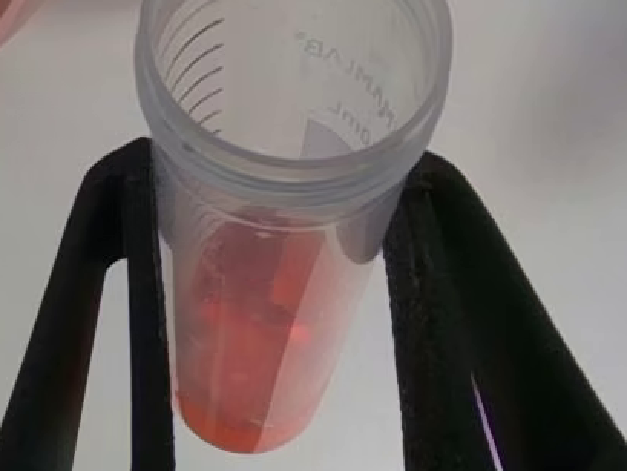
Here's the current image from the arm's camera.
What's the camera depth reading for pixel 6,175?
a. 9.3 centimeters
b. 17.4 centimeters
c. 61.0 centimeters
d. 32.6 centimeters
d
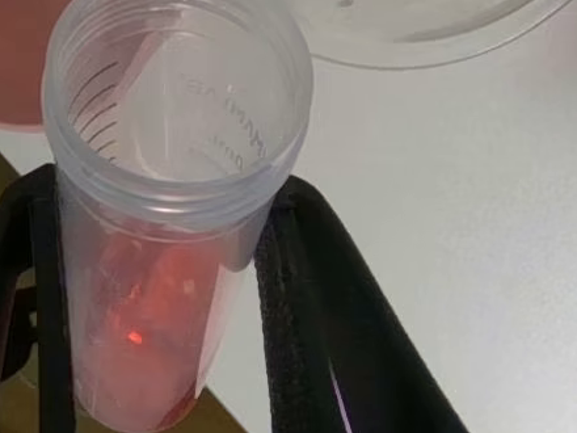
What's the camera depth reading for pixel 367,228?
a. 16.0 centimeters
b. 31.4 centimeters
b
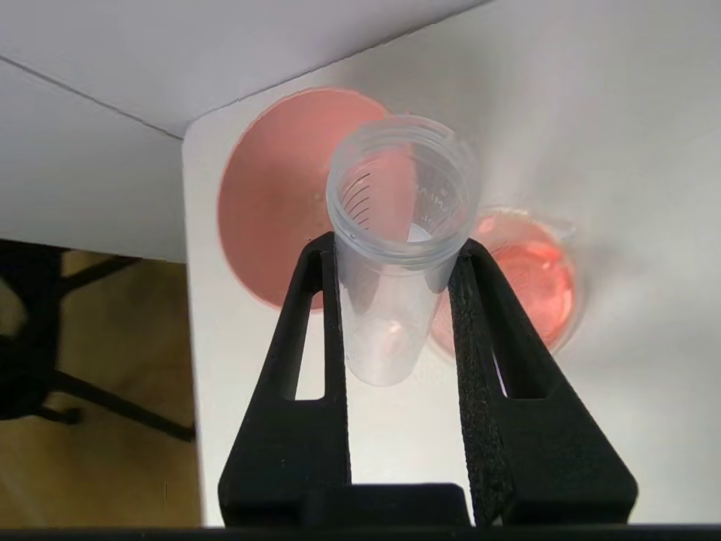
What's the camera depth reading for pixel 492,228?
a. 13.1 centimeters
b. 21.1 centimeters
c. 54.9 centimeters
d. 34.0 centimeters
d
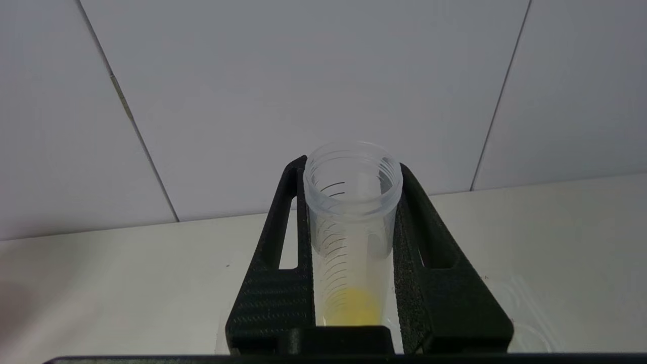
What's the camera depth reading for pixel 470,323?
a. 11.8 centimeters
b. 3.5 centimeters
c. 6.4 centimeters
c
